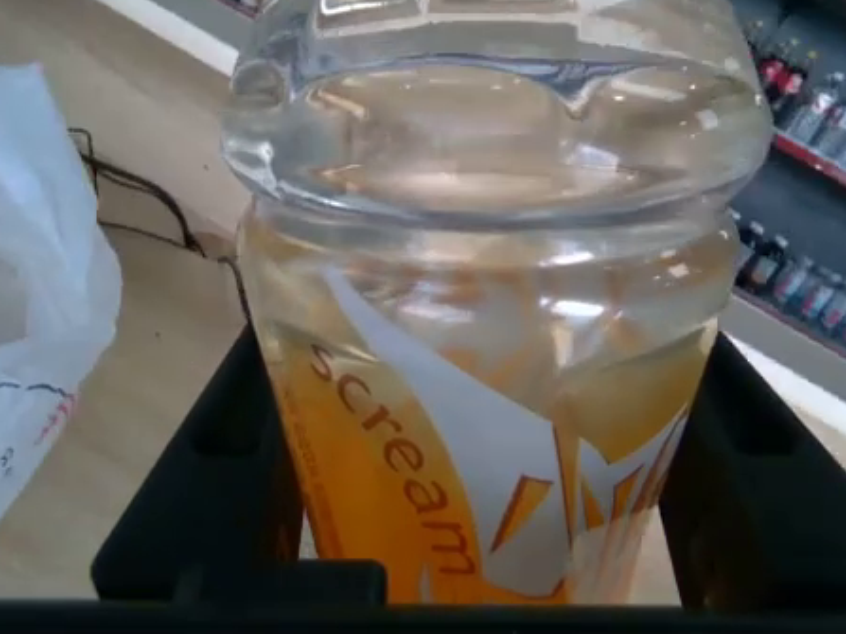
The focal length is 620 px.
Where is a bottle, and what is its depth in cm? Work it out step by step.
Position in the image: (805, 116)
Edges: (792, 137), (835, 72)
Span in the image = √((835 − 792)² + (137 − 72)²) = 78 px
Physical span ≈ 17.6 cm
Depth = focal length × physical span / span in the image = 620 × 17.6 / 78 = 139.9 cm
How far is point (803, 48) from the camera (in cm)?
153.7
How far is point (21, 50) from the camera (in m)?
0.535
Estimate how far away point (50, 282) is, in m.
0.267
